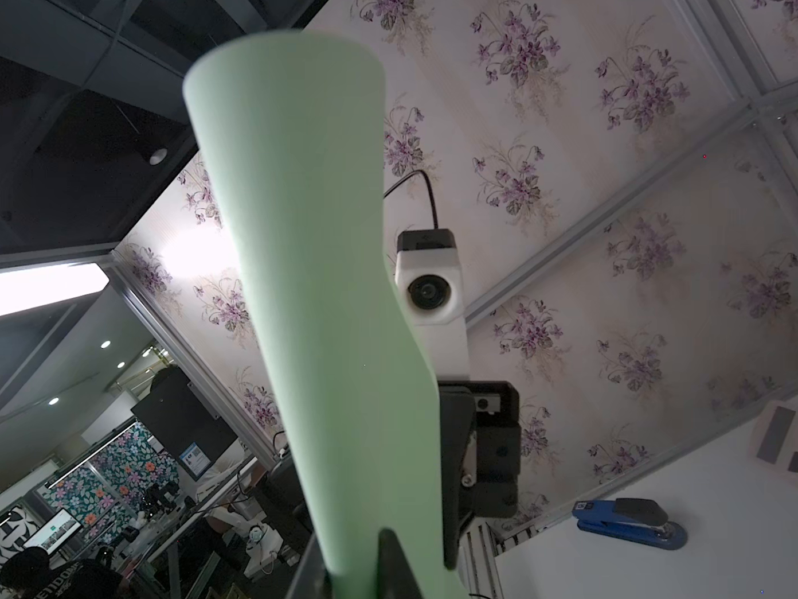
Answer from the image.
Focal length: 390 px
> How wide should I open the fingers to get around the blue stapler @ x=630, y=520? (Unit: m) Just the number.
0.066
